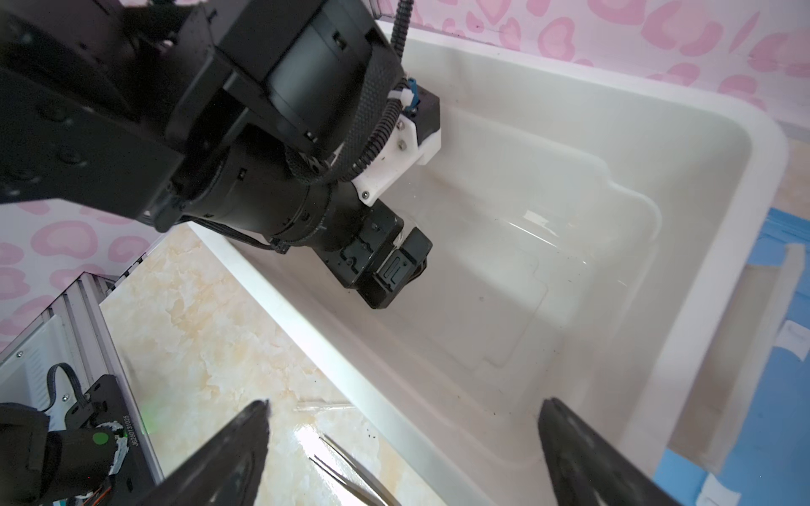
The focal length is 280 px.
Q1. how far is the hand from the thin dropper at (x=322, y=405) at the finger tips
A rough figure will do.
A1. 26 centimetres

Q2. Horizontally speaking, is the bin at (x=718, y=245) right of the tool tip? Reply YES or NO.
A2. YES

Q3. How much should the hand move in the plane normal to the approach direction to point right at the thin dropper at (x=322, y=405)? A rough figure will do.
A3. left: 9 centimetres, down: 19 centimetres

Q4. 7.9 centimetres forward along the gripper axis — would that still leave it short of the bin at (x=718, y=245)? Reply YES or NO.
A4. NO

